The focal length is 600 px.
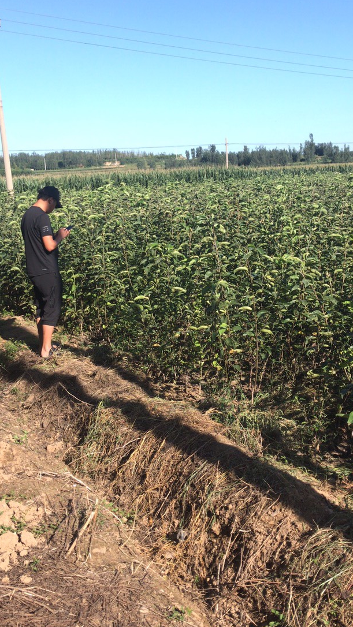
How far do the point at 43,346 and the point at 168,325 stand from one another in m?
1.81

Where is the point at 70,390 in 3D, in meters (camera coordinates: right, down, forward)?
(-1.03, 0.74, 5.90)

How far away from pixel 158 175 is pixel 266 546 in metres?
38.5

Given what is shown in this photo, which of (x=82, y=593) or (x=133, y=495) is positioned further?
(x=133, y=495)

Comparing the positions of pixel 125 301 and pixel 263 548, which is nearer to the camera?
pixel 263 548

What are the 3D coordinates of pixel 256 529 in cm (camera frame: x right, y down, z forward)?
(48, 128, 367)

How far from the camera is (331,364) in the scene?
4586 millimetres

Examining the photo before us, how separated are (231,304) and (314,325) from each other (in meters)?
0.67

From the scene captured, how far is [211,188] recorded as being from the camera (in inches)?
534

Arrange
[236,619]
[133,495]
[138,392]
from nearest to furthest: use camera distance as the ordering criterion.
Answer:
[236,619], [133,495], [138,392]

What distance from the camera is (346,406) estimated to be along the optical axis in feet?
14.7

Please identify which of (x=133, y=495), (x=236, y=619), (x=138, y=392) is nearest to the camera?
(x=236, y=619)

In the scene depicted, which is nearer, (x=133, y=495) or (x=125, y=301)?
(x=133, y=495)

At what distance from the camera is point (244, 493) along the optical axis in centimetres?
390

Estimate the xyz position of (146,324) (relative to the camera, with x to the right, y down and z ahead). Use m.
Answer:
(-0.29, 0.11, 5.91)

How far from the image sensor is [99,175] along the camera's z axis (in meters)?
39.7

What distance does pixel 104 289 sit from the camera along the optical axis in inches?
266

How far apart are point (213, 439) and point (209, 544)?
77cm

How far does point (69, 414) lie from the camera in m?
5.64

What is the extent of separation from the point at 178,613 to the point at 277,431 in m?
1.58

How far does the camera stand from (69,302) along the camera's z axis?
747 centimetres

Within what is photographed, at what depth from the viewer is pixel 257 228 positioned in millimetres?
6496

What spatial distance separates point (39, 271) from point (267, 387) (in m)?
2.84
